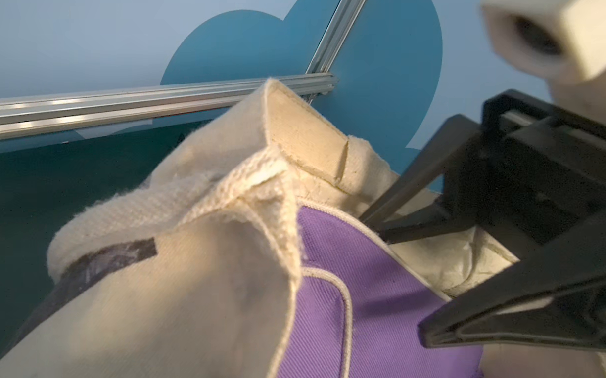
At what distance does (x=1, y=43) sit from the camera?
0.297 meters

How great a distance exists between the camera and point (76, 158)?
0.380 meters

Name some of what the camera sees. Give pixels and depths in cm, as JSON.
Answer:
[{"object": "purple cover", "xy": [359, 328], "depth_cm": 18.7}]

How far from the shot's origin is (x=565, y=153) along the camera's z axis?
164mm

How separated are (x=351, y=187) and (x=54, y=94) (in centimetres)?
38.4

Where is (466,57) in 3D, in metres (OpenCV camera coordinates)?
(0.281, -0.220, 0.661)

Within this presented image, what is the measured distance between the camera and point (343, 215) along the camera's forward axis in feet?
0.552

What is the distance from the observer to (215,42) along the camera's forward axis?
51.6 cm

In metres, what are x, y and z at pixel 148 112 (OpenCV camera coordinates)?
(-0.225, -0.103, 0.447)

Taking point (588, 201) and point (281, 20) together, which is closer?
point (588, 201)

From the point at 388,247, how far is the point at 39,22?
0.405m

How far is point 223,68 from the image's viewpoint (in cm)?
56.6

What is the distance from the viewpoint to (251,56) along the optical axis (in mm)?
601

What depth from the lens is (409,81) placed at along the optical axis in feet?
2.344

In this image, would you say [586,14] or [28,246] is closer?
[586,14]

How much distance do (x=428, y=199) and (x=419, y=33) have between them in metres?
0.578

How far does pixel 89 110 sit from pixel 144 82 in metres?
0.105

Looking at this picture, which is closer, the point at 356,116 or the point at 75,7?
the point at 75,7
